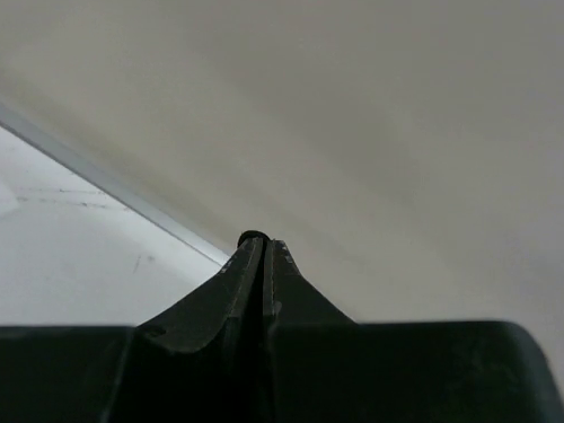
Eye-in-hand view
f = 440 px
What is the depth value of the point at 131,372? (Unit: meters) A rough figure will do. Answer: ~0.03 m
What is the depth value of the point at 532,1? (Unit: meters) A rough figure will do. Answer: ~0.33 m
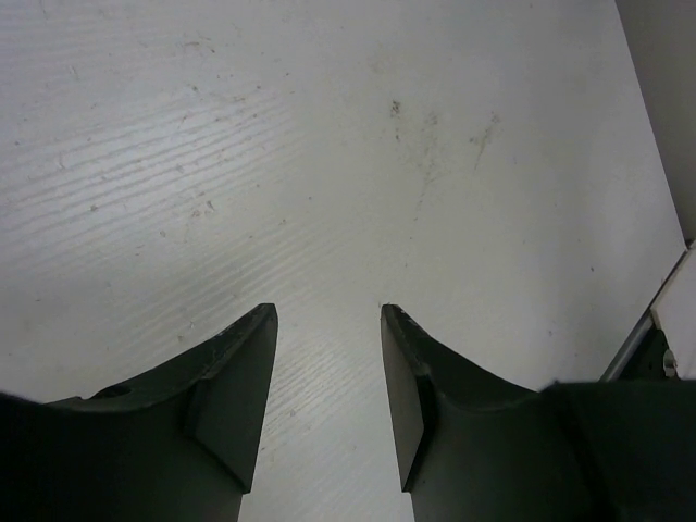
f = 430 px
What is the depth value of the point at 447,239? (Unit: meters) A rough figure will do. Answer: ~0.27 m
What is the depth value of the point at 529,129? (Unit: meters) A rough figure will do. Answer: ~0.33 m
